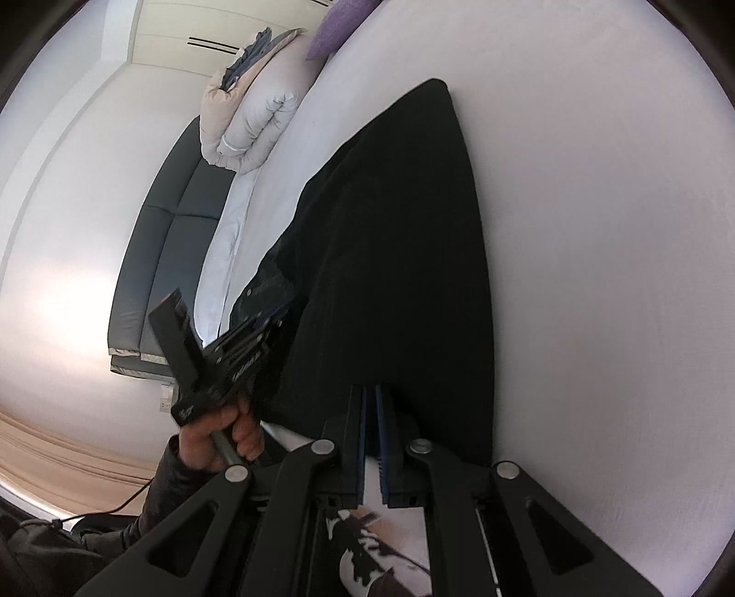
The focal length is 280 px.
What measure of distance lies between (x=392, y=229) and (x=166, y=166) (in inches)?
80.38

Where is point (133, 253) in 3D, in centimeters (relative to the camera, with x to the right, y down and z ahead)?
(-137.8, -39.2, 120.6)

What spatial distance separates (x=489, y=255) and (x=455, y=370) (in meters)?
0.047

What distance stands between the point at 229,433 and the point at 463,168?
29.0cm

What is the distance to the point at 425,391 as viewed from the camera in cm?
11.5

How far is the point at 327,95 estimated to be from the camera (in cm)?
46.5

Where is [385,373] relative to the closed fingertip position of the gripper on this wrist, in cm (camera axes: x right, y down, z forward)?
(0.7, -1.1, 0.6)

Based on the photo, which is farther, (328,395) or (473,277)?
(328,395)

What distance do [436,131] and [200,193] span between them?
5.937 feet

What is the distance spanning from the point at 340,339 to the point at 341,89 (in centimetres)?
47.9

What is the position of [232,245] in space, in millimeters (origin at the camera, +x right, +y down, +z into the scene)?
(-586, -323, 1101)

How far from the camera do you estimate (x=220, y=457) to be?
0.803 ft

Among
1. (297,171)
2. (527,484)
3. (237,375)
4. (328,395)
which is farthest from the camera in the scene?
(297,171)

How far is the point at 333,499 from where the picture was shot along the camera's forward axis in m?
0.066

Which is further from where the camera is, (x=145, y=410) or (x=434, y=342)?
(x=145, y=410)

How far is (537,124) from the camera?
86 millimetres

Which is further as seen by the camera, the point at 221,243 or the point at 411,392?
the point at 221,243

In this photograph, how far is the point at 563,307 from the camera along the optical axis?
0.074 m

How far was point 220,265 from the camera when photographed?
111.5 centimetres

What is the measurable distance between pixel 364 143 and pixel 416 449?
0.207 meters

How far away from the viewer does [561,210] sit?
0.254 feet

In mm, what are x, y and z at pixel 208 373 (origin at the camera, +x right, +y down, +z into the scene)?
(-150, 50, 234)

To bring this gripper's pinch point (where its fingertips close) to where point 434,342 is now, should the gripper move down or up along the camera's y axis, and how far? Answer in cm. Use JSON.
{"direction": "up", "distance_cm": 2.7}

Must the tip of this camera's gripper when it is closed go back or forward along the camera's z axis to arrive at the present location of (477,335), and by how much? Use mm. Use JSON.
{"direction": "back", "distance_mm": 29}

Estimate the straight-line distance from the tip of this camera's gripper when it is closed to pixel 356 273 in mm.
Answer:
71

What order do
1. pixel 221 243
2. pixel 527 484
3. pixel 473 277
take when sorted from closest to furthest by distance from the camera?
pixel 527 484 → pixel 473 277 → pixel 221 243

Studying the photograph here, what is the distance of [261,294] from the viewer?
352 mm
